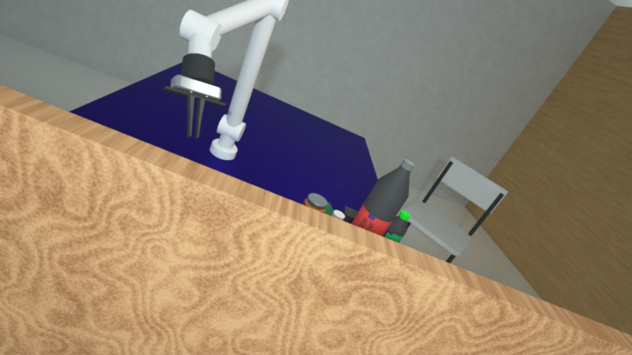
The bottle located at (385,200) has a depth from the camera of 0.872 m.
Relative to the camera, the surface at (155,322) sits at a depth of 0.253 m.
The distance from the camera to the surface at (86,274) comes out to 0.234 m.
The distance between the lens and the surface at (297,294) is 0.239 m.
